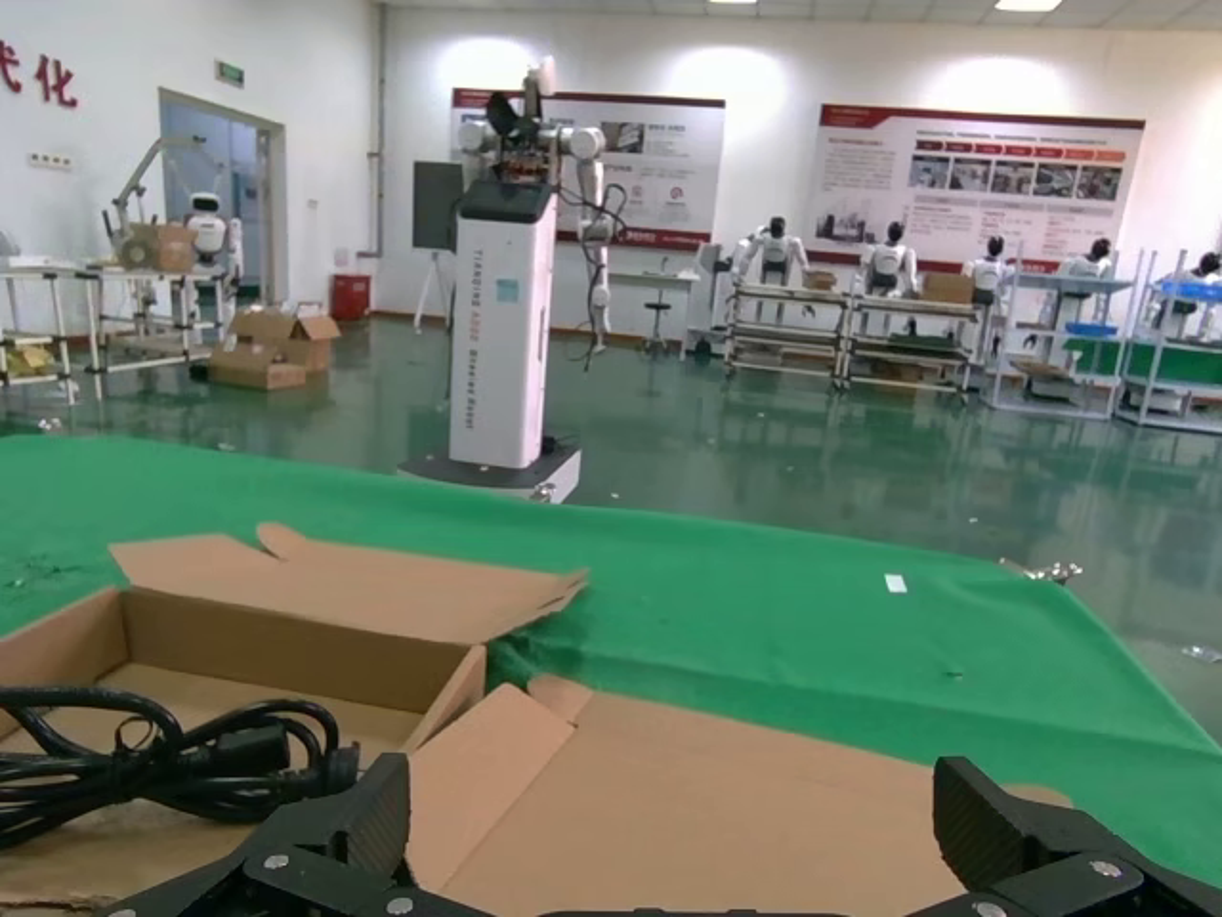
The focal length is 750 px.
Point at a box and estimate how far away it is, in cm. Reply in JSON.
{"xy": [944, 287], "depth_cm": 577.7}
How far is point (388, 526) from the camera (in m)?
0.756
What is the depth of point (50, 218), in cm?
463.3
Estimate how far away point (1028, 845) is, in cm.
11.8
